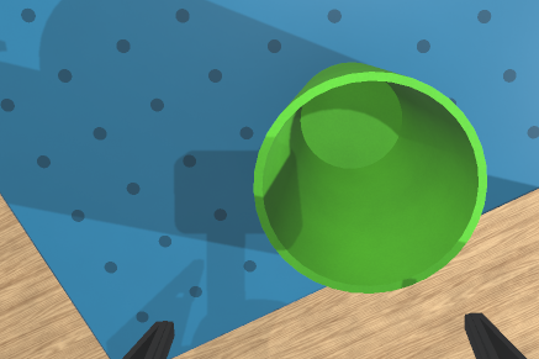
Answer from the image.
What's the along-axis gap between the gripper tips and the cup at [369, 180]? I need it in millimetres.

144 mm

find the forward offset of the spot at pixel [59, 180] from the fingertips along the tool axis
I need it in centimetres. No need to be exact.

16 cm

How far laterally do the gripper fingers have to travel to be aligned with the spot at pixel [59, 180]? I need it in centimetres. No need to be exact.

left: 13 cm

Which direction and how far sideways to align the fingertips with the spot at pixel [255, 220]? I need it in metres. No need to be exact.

left: 0.03 m

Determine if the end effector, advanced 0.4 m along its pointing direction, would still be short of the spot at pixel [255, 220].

no

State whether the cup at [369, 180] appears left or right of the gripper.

right

